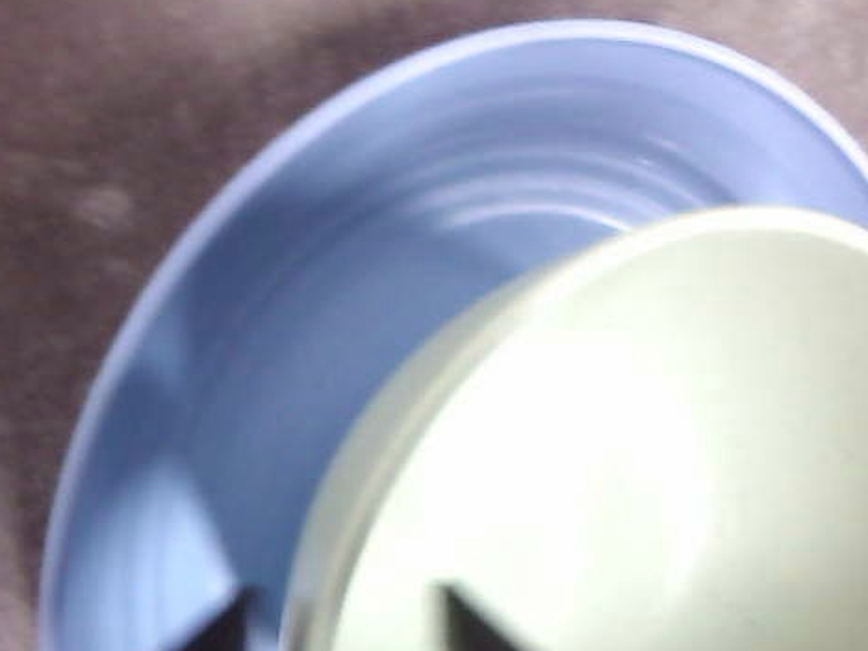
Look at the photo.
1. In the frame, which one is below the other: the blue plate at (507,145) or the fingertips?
The fingertips.
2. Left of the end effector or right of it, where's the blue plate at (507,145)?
Right.
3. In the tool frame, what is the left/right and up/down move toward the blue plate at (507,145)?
2.8 centimeters to the right, then 6.1 centimeters up.
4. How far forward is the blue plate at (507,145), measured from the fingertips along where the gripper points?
5.8 centimeters.
